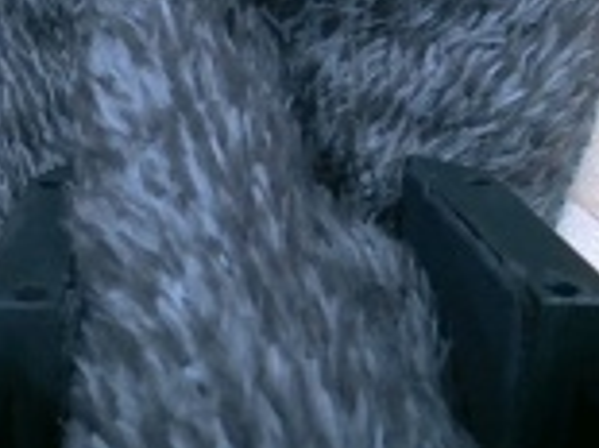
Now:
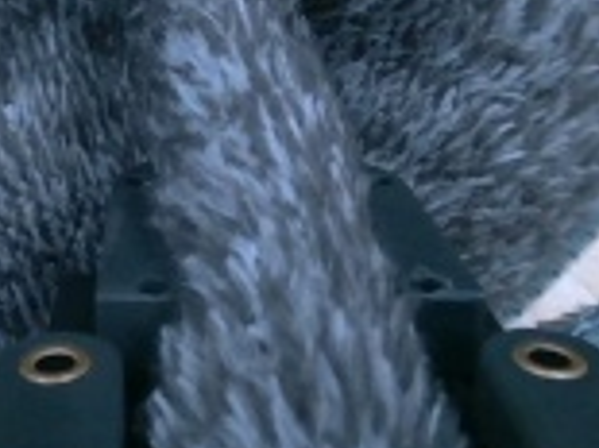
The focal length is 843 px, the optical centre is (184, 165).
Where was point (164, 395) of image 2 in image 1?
on the gripper
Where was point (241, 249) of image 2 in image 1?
moved
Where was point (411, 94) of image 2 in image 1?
moved
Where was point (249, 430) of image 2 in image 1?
moved
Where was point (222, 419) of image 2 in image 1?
moved
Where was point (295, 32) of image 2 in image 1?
moved
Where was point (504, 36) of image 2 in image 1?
moved
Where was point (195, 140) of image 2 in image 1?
moved
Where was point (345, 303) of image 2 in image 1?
moved
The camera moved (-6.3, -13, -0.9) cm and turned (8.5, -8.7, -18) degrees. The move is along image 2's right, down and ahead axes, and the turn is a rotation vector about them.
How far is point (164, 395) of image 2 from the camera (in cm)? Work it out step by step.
In image 1: it moves with the camera, so can't triangulate
Depth ≈ 7.0 cm
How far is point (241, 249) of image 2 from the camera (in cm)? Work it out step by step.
In image 1: it moved, so can't triangulate
Depth ≈ 7.6 cm
